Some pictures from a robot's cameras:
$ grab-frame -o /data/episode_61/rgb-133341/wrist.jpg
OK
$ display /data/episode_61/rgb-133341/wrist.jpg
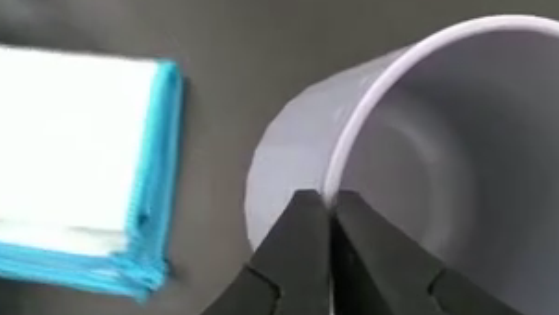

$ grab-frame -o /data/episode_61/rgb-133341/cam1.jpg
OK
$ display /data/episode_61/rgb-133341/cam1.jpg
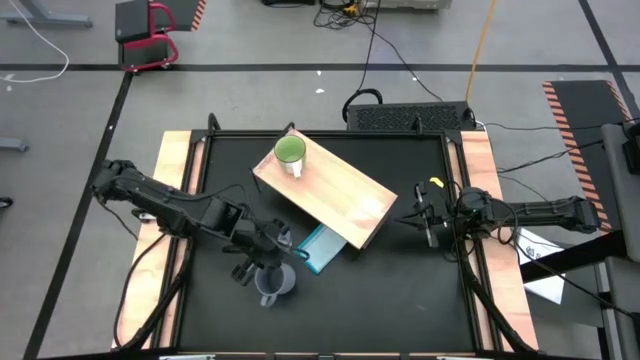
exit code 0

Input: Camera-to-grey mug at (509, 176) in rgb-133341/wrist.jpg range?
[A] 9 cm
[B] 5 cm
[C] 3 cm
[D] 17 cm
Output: [D] 17 cm
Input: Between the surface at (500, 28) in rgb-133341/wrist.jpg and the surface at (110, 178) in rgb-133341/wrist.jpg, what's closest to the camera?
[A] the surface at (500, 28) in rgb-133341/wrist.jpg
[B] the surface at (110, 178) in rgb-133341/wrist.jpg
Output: [A] the surface at (500, 28) in rgb-133341/wrist.jpg
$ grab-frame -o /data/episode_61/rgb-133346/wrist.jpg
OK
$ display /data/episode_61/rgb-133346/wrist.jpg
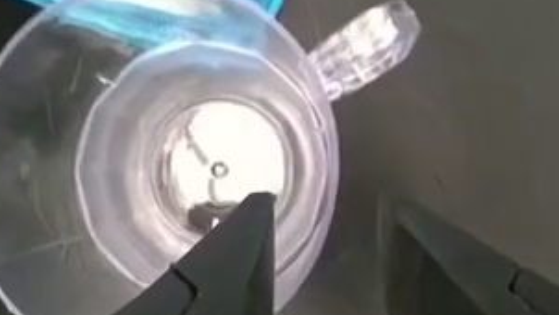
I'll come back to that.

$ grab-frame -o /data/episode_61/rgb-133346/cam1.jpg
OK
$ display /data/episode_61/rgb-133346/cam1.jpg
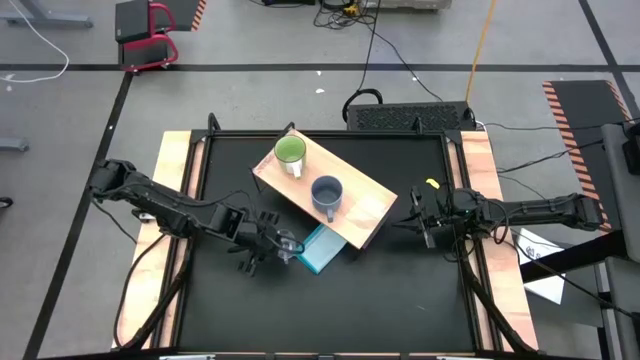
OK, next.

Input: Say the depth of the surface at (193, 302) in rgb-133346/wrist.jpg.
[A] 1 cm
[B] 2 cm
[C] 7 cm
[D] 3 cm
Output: [C] 7 cm
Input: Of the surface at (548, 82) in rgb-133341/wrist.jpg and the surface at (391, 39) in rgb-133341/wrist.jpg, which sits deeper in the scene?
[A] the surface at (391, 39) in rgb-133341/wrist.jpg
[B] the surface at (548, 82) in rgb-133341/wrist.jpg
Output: [A] the surface at (391, 39) in rgb-133341/wrist.jpg
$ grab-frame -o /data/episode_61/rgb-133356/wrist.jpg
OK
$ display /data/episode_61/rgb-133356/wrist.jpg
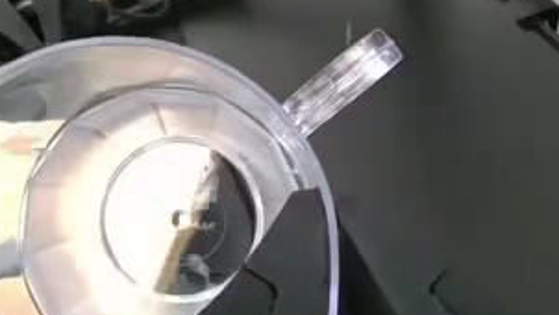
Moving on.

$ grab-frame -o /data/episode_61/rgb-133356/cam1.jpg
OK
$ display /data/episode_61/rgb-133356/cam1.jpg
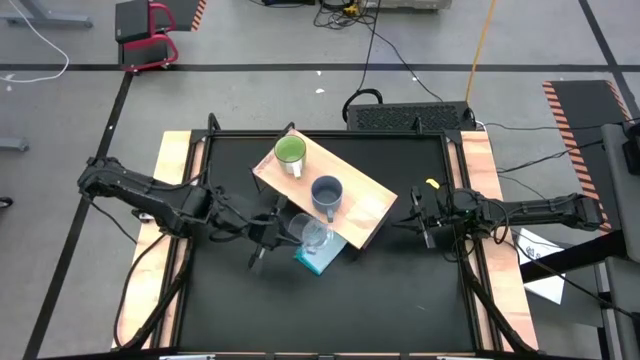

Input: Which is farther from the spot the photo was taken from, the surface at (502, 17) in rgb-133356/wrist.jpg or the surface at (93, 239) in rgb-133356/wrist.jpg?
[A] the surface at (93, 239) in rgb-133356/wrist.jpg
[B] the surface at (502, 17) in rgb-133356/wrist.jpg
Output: [B] the surface at (502, 17) in rgb-133356/wrist.jpg
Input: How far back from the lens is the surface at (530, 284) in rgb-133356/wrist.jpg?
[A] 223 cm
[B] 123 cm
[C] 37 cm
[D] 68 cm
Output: [C] 37 cm
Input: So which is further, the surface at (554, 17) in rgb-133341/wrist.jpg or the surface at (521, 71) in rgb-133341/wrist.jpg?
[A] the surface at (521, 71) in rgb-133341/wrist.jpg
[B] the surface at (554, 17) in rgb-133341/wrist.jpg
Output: [B] the surface at (554, 17) in rgb-133341/wrist.jpg
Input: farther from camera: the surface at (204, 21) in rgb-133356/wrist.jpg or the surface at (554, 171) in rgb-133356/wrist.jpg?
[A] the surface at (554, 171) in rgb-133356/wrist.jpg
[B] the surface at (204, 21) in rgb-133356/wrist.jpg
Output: [B] the surface at (204, 21) in rgb-133356/wrist.jpg
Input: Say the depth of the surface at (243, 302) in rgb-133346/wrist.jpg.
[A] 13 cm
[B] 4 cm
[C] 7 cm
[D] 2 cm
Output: [C] 7 cm
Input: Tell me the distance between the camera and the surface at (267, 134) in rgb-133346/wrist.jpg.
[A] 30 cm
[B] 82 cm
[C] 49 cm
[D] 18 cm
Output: [D] 18 cm
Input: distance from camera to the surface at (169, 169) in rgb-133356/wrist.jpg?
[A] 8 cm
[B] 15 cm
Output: [B] 15 cm
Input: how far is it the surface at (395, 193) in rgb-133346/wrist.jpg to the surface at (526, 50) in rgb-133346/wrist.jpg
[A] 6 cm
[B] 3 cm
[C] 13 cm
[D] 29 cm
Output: [A] 6 cm
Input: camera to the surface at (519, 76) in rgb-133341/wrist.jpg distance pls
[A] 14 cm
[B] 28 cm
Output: [A] 14 cm
